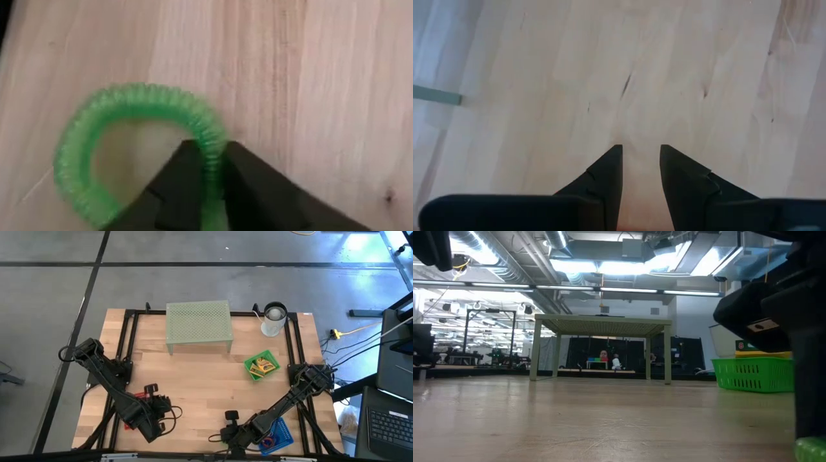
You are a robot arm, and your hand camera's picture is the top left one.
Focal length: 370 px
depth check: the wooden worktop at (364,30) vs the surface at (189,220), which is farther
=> The wooden worktop at (364,30).
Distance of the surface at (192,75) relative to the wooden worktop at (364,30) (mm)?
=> 50 mm.
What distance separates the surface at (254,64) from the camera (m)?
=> 0.102 m.
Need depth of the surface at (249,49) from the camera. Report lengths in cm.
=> 10.2 cm.
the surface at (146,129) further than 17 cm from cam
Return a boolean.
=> False
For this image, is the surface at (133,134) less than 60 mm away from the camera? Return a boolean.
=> False
